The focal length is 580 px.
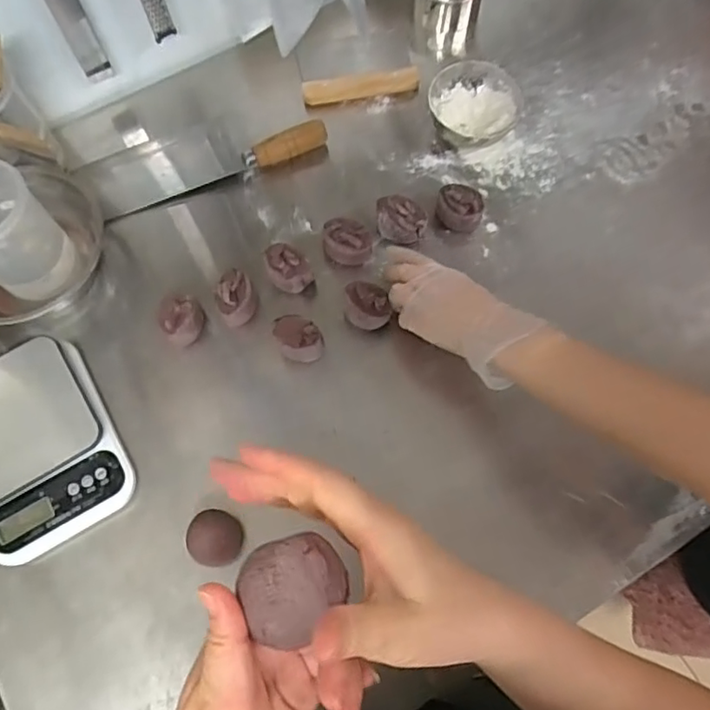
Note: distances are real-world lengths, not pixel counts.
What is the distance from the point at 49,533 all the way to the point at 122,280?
0.303 m

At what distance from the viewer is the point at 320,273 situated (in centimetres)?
67.6

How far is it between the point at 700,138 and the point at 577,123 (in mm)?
146

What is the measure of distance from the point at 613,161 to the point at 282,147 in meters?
0.400

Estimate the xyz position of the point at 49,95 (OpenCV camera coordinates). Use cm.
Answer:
(-36.3, -30.9, 69.0)

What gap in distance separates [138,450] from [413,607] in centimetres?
42.8

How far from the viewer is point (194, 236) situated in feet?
2.999

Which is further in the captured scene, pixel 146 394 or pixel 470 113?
pixel 470 113

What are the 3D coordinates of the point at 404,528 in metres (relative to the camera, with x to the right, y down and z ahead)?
(0.023, 0.081, 0.270)

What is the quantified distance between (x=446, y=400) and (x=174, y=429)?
29.2 centimetres

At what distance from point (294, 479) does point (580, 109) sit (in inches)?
26.36

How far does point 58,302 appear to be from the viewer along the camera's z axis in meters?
0.651

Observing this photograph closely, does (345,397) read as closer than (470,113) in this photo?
Yes

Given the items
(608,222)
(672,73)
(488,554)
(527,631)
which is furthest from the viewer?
(672,73)

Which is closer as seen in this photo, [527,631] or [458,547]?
[527,631]

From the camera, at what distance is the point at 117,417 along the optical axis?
613mm

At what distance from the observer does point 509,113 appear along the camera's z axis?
2.243 ft

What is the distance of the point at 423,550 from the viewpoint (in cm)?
27.1

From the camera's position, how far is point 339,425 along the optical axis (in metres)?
0.613

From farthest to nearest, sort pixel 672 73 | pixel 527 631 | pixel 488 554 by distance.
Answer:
pixel 672 73 > pixel 488 554 > pixel 527 631

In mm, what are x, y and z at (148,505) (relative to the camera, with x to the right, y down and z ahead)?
(-209, 152, 586)

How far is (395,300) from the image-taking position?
0.594m

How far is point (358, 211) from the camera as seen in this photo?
0.714 metres
